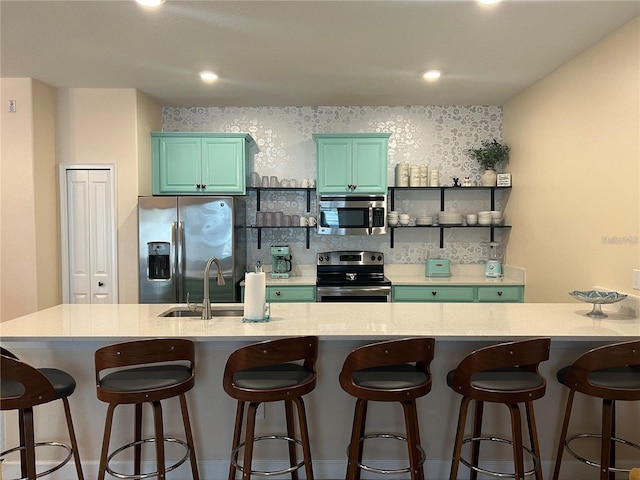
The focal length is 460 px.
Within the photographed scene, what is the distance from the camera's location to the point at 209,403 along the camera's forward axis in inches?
97.5

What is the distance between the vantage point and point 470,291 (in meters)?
4.32

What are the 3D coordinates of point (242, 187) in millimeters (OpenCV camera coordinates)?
(-762, -516, 4504)

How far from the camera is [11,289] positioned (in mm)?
3965

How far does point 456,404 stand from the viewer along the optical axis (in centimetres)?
251

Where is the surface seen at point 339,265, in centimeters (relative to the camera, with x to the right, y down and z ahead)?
(21, 27, 483)

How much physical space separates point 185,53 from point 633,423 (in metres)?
3.65

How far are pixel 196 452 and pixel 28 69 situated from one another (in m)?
3.24

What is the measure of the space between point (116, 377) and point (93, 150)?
2.86 meters

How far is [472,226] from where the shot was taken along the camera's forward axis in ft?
15.2

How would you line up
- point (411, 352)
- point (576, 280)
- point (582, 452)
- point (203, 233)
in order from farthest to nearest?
point (203, 233) > point (576, 280) > point (582, 452) > point (411, 352)

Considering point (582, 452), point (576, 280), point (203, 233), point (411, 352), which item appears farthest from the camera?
point (203, 233)

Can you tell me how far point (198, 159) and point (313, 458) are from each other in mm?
3018

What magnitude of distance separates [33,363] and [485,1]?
3.13 m

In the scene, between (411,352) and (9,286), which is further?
(9,286)

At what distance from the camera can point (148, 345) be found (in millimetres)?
1993

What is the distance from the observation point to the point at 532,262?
13.6ft

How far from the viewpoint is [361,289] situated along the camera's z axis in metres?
4.32

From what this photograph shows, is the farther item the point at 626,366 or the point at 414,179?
the point at 414,179

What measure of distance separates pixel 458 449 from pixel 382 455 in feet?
1.88

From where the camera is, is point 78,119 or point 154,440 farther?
point 78,119

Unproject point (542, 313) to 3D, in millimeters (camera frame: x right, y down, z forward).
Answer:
(1306, 431, 2689)

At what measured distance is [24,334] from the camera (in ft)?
7.10
